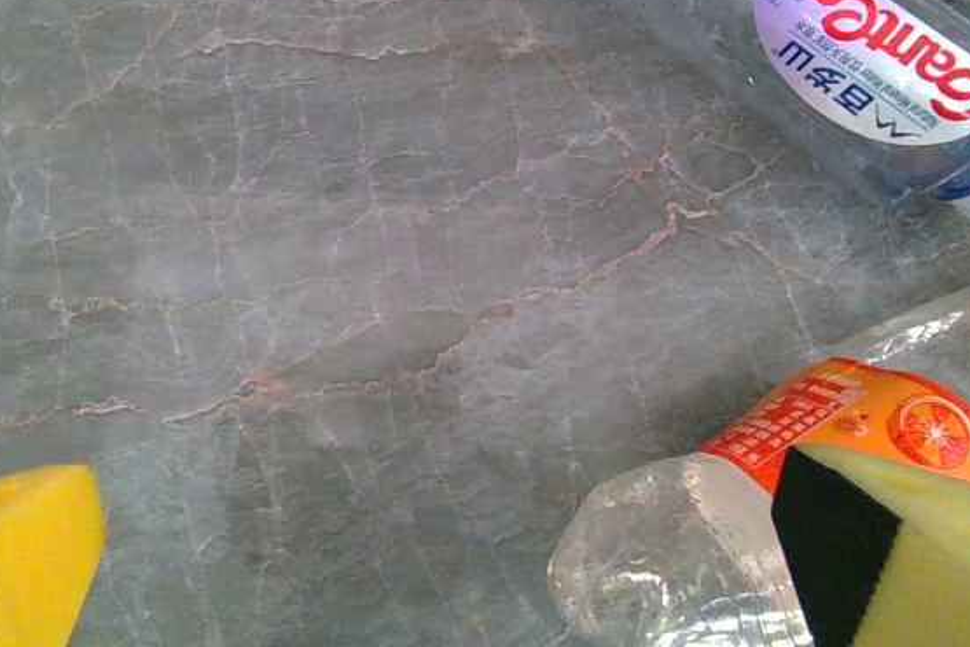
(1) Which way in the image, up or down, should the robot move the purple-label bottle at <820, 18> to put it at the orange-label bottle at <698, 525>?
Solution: down
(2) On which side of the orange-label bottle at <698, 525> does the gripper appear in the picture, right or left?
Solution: left
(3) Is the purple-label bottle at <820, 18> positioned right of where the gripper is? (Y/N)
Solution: Y
